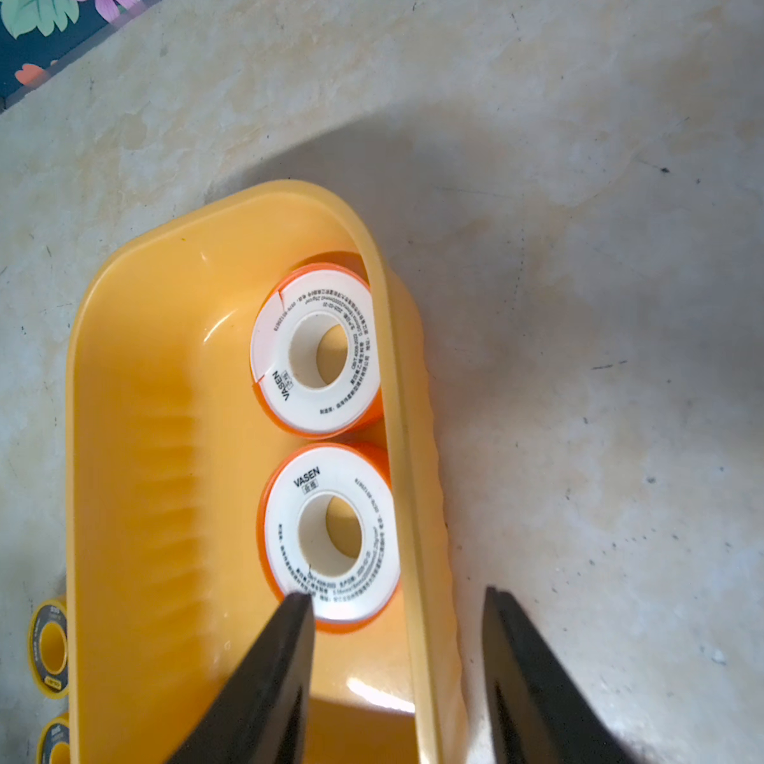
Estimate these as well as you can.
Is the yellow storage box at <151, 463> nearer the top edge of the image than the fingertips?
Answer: Yes.
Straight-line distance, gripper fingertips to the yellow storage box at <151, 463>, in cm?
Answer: I'd put it at 16.7 centimetres.
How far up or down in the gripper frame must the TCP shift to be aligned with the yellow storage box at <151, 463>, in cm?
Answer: The gripper should go 4.6 centimetres down.
